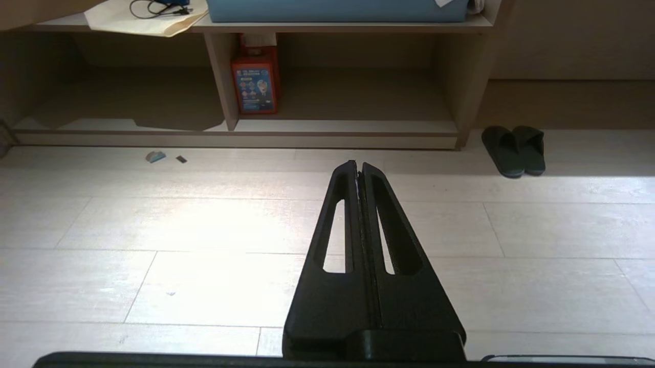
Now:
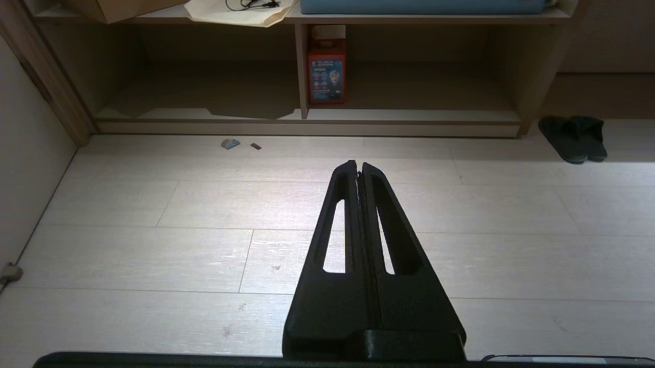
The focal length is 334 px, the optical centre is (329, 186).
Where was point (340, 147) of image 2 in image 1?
[268, 160]
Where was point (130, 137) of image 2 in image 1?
[52, 149]
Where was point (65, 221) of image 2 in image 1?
out of view
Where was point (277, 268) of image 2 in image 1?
[172, 294]
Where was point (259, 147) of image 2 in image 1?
[184, 160]
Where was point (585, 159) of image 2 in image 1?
[522, 173]
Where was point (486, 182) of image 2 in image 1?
[414, 199]
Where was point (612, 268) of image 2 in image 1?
[529, 294]
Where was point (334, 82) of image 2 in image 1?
[263, 91]
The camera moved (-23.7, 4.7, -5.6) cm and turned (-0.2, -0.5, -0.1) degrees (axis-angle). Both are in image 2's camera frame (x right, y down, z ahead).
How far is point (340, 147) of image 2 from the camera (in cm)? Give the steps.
Match in image 1: (268, 160)
Lens distortion: small
With the camera's turn undone = (268, 160) rotated by (0.2, 0.5, 0.1) degrees = (271, 159)
Parallax in x = 271 − 340 = -69 px
Pixels from centre = 271 − 329 = -58 px
Depth = (focal length × move right − pixels from centre × move ahead) / parallax = (334 × (-23.7) − (-58) × (-5.6)) / (-69) = (-7915.8 − 324.8) / (-69) = -8240.6 / (-69) = 119.4 cm
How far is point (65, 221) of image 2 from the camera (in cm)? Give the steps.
Match in image 1: out of view, so can't triangulate
Depth ≈ 97.5 cm
